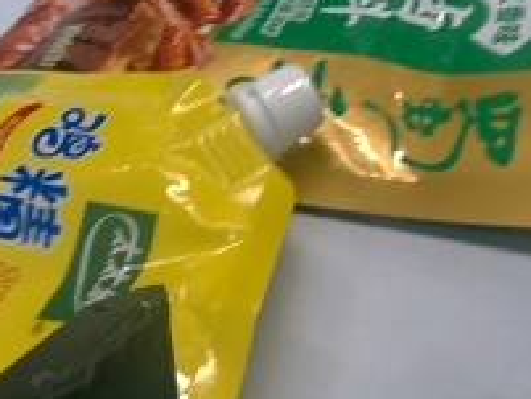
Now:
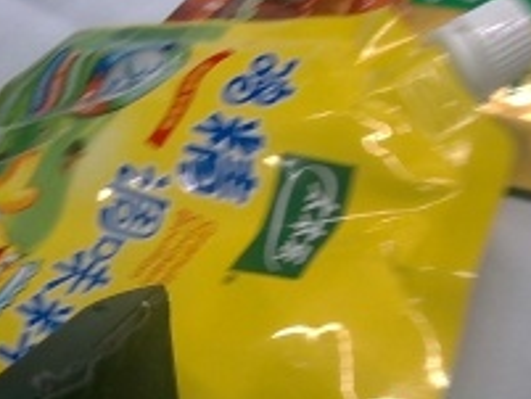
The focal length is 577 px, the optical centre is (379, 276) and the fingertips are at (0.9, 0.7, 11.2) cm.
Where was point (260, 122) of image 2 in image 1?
[64, 173]
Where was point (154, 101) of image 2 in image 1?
out of view
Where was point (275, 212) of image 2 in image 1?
[81, 258]
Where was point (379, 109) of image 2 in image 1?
[180, 163]
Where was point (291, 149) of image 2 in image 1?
[95, 198]
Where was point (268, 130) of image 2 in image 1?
[72, 181]
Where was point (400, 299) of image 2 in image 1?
[196, 336]
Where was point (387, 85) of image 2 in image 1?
[187, 141]
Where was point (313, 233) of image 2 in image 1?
[117, 278]
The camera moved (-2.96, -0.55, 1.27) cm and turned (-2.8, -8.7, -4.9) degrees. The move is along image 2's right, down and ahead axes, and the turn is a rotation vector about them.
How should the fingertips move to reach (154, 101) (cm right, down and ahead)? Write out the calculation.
In image 1: out of view, so can't triangulate
Depth by eye ≈ 16.3 cm
Right of the camera = (x - centre x) · depth / focal length = (154 - 379) · 16.3 / 577 = -6.4 cm
Down from the camera = (y - centre y) · depth / focal length = (101 - 276) · 16.3 / 577 = -4.9 cm
From the fingertips = (right, down, depth) - fingertips = (-6.4, -4.9, 16.3) - (0.9, 0.7, 11.2) = (-7.3, -5.6, 5.1) cm
Is that point where the fingertips would close? no
